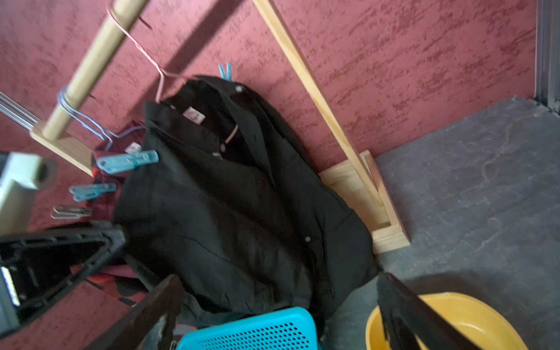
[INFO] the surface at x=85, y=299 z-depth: 0.624 metres.
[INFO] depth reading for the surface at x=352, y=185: 0.564 metres.
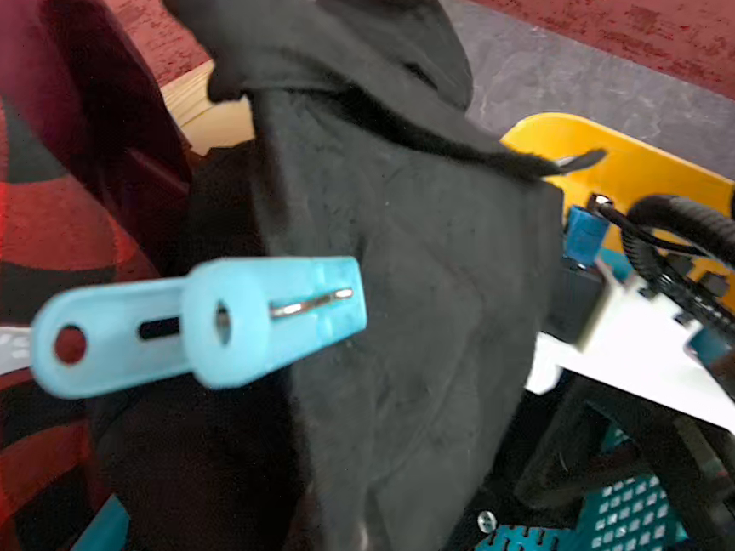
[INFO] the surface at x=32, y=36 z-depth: 0.158 metres.
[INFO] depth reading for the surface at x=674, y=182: 0.529 metres.
